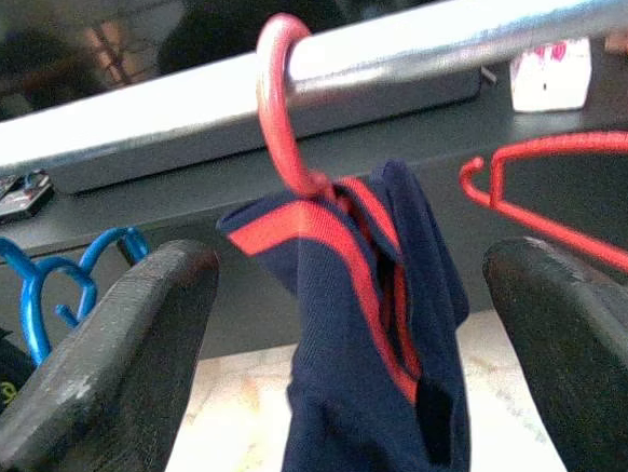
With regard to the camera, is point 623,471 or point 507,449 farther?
point 507,449

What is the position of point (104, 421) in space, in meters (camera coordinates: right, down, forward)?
(-0.027, 0.024, 0.057)

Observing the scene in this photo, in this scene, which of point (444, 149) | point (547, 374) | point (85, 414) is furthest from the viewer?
point (444, 149)

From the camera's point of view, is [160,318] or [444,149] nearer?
[160,318]

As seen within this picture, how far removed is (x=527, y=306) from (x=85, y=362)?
0.076m

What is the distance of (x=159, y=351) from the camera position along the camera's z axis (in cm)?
6.9

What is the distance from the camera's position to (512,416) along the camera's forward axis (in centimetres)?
74.2

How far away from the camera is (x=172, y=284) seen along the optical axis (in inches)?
3.02

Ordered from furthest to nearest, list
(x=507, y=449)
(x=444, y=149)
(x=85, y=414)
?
(x=507, y=449) > (x=444, y=149) > (x=85, y=414)

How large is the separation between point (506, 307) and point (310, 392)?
0.052 meters

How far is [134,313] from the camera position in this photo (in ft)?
0.220

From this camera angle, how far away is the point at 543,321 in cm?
7.8

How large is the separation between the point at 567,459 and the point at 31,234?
75.5 centimetres

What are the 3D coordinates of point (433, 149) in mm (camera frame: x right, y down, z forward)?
(146, -105, 531)

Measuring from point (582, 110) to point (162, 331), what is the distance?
0.592 meters

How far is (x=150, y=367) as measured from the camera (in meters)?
0.066

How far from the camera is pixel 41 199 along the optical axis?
2.407 feet

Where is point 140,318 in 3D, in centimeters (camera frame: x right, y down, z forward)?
(-2.6, 1.3, 6.7)

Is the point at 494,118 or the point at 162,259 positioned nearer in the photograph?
the point at 162,259

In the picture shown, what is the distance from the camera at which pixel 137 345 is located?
0.210 ft

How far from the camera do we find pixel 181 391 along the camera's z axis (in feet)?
0.257

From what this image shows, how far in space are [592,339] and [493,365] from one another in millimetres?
843

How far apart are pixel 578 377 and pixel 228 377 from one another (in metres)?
0.942
